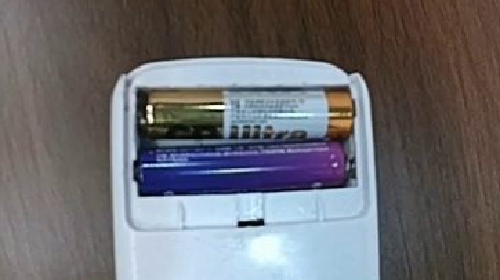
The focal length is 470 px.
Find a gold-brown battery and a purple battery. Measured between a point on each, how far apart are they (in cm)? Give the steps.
Gold-brown battery: pixel (264, 113), depth ≈ 8.7 cm
Purple battery: pixel (209, 168), depth ≈ 8.4 cm
Offset across the image ≈ 1.4 cm
Depth offset = 8.7 - 8.4 = 0.3 cm
Total distance = √(offset across the image² + depth offset²) = √(1.4² + 0.3²) = 1.4 cm
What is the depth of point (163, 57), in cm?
10.7
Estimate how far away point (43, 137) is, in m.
0.10
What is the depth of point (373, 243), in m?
0.09
